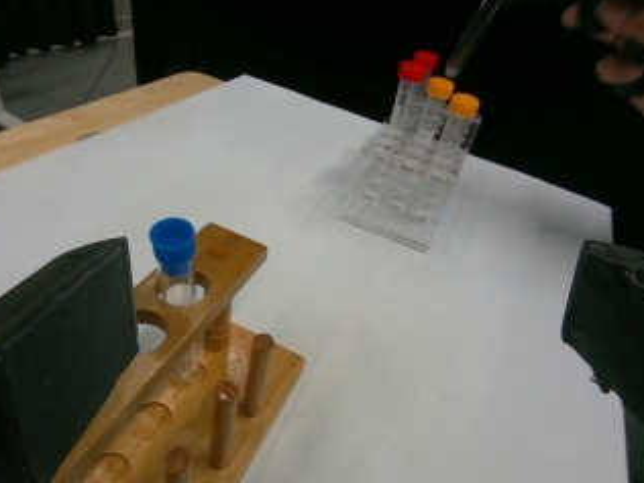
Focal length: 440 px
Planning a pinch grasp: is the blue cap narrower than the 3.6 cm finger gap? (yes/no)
Yes
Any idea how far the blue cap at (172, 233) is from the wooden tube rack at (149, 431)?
Approximately 10.8 cm
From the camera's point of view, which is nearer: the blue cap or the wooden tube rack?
The blue cap
